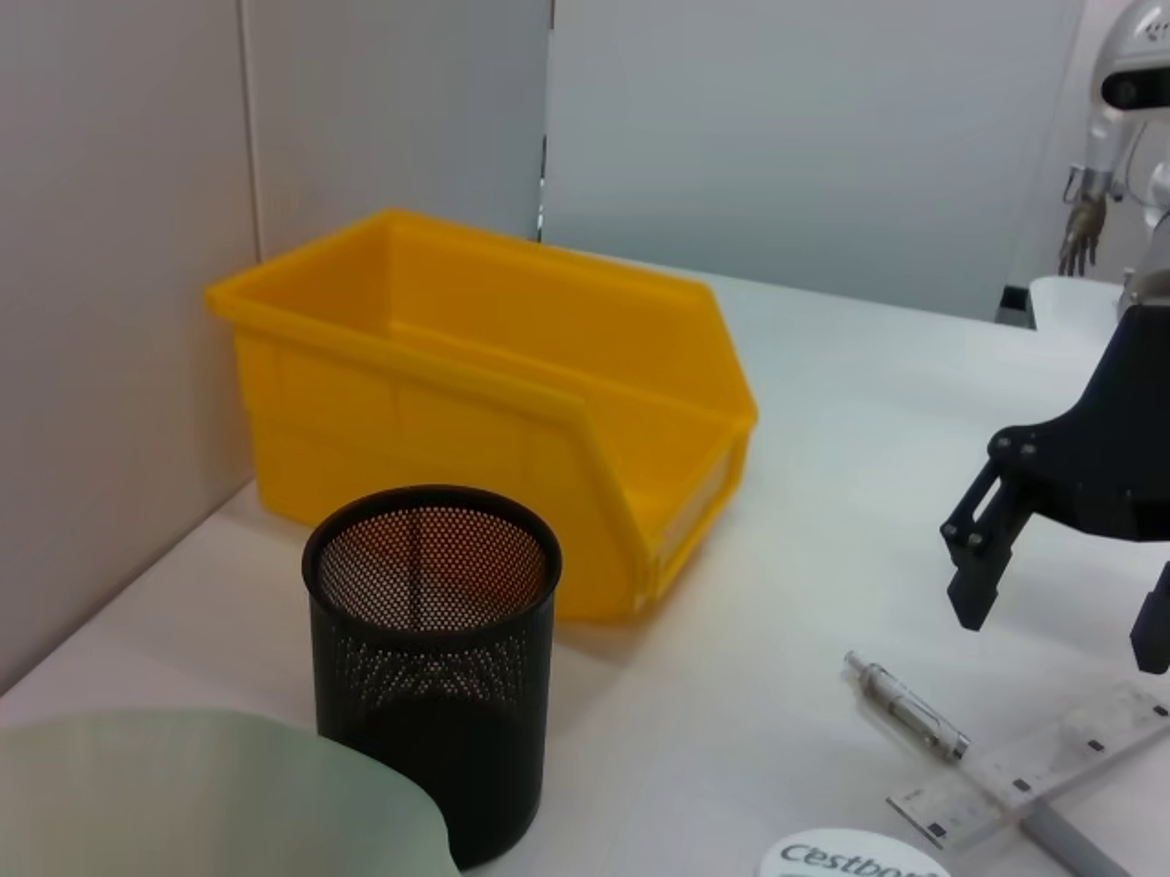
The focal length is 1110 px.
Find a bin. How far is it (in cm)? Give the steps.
Position in the image: (348, 382)
Opposite edges: (238, 355), (739, 477)
Size in the image = √((739 − 238)² + (477 − 355)²) = 516 px
Real size ≈ 24.0 cm
Distance from the camera = focal length × real size / size in the image = 1110 × 24.0 / 516 = 51.6 cm
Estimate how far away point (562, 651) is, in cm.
48.0
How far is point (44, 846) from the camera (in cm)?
34.3
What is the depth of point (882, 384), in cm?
72.0
